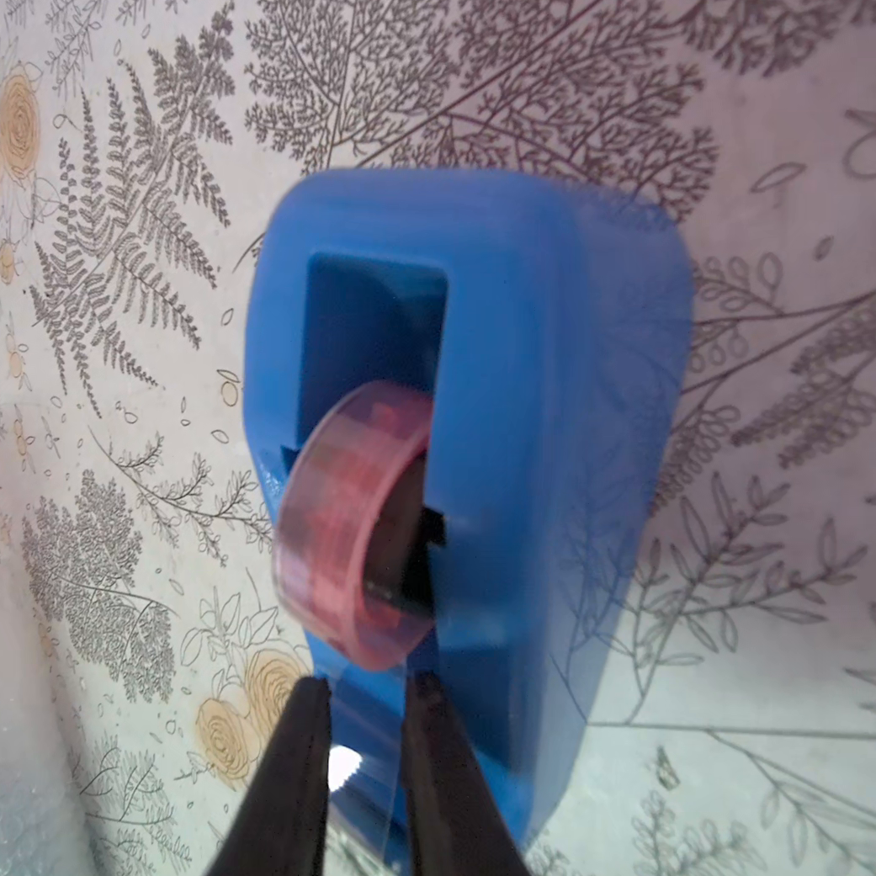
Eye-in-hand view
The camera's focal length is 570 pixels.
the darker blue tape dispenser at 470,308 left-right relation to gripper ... right
